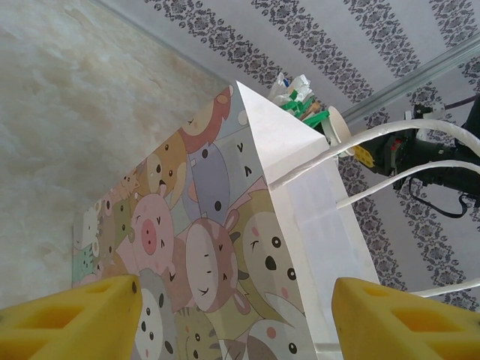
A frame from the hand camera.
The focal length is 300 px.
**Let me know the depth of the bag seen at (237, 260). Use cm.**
The camera is 16.1 cm from the bag seen at (237, 260).

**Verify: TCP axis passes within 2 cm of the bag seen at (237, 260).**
No.

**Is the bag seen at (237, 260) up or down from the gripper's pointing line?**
For pointing at the bag seen at (237, 260), the required vertical shift in the gripper's frame is down.

